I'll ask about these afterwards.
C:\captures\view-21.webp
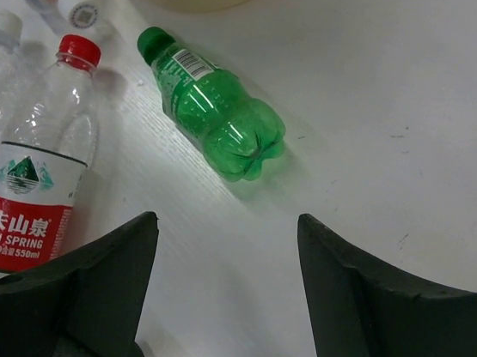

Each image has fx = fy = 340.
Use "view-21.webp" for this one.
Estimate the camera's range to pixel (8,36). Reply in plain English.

Seen from the camera, pixel (8,36) lies at a depth of 29.6 cm.

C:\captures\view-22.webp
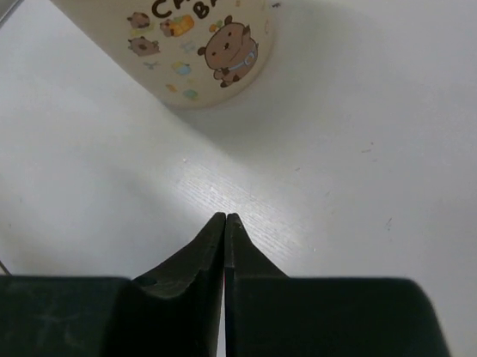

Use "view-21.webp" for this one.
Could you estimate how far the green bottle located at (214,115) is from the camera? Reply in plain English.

The distance from the camera to the green bottle located at (214,115) comes out to 23.4 cm.

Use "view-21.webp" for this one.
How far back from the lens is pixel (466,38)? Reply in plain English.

The range from the camera to pixel (466,38) is 29.0 cm.

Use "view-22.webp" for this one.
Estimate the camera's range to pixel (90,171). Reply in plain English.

Pixel (90,171) has a depth from the camera of 50.3 cm.

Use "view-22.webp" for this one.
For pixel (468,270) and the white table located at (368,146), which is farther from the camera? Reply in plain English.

As for pixel (468,270) and the white table located at (368,146), the farther away is the white table located at (368,146).

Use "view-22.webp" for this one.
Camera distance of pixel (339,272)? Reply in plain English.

The camera sees pixel (339,272) at a depth of 35.0 cm.

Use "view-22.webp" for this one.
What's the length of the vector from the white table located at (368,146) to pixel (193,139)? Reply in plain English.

The distance of the white table located at (368,146) from pixel (193,139) is about 22.6 cm.

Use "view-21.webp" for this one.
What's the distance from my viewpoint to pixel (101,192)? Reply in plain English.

The distance from the camera to pixel (101,192) is 29.2 cm.

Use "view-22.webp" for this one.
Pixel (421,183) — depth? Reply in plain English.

From the lens, pixel (421,183) is about 35.3 cm away.

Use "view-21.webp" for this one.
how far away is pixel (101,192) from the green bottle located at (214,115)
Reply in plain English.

As the crow flies, the green bottle located at (214,115) to pixel (101,192) is 13.0 cm.

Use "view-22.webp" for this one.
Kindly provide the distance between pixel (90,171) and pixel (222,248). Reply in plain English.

The 3D distance between pixel (90,171) and pixel (222,248) comes to 45.4 cm.

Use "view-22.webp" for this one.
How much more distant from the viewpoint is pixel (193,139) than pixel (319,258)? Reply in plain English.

The distance from the camera to pixel (193,139) exceeds that to pixel (319,258) by 10.3 cm.

